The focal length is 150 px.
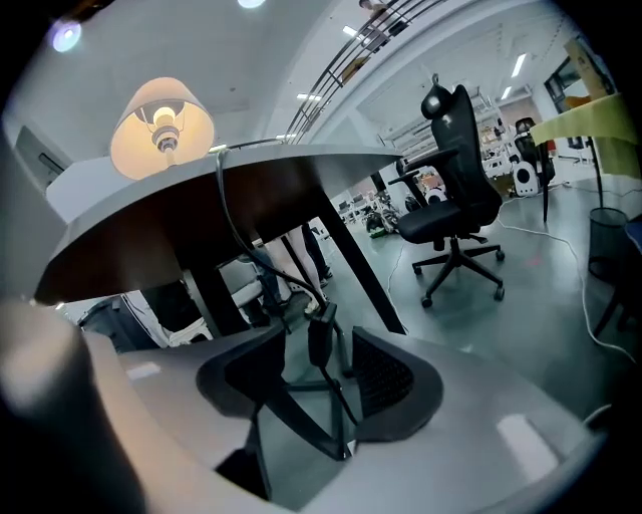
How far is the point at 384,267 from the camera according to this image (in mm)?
1374

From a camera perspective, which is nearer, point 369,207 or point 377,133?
point 377,133

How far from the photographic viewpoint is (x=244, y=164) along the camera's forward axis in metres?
0.107

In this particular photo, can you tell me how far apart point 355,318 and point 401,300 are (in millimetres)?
325

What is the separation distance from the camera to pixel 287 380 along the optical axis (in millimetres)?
694

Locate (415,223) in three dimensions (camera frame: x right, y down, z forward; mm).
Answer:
(506, -153, 691)

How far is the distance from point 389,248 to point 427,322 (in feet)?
4.070

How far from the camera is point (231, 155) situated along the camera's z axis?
101 mm

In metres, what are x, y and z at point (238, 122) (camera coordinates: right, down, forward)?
(-2.831, -4.696, 4.103)

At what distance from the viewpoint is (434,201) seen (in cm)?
178.9

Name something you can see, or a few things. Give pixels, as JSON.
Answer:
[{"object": "inline switch", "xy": [318, 337]}, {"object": "black office chair", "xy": [456, 160]}, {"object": "black cord", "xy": [225, 210]}]

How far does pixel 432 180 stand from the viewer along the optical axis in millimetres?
2378

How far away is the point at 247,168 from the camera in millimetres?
115

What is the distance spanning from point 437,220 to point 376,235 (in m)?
1.866

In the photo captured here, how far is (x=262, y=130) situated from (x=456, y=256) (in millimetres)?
6868

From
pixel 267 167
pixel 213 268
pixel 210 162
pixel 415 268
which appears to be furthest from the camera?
pixel 415 268

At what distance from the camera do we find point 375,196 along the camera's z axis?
6614mm

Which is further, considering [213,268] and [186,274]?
[213,268]
